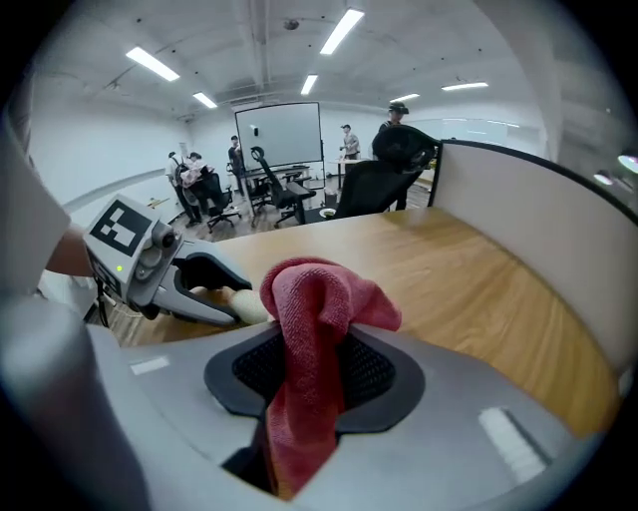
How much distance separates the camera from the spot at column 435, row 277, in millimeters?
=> ~211 millimeters
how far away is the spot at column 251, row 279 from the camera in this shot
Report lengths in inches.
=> ~10 inches
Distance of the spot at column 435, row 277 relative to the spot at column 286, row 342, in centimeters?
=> ~25 centimeters
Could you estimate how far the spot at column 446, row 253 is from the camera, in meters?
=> ~0.26 meters
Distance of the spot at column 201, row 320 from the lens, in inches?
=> ~5 inches
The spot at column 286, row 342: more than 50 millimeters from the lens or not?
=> yes
